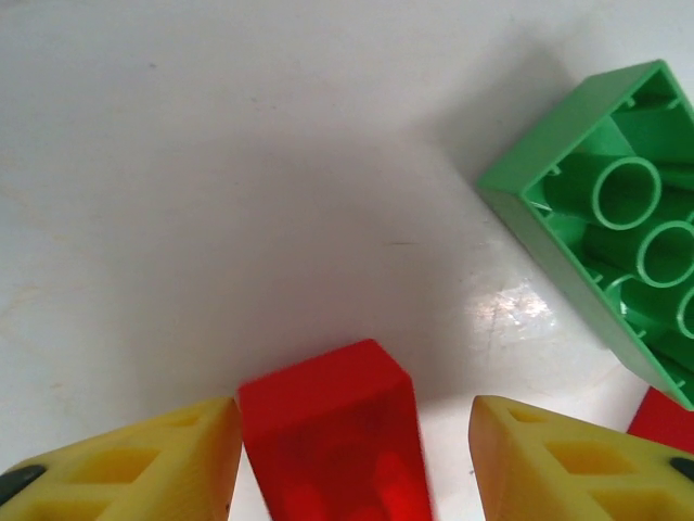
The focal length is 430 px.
What's the camera's distance to the green lego located at (607,217) (cm)? A rough figure will do.
Answer: 8
Estimate the camera's range to the point at (208,279). (in cm) A rough figure will do.
Answer: 9
Give the depth of the red lego located at (331,434) relative to the camera. (in cm) A rough figure will do.
Answer: 7
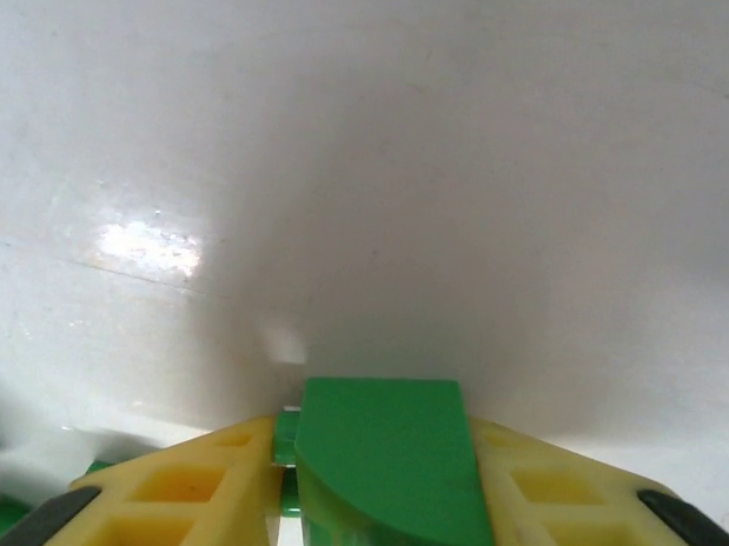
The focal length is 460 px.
What's the camera's distance to the green wedge lego located at (383,460) (cm)? A rough figure will do.
Answer: 7
Estimate the camera's range to the point at (219,112). (in cm) A rough figure will do.
Answer: 6
Give the depth of the point at (485,305) relative to the camera. (in cm) A rough figure will do.
Answer: 8
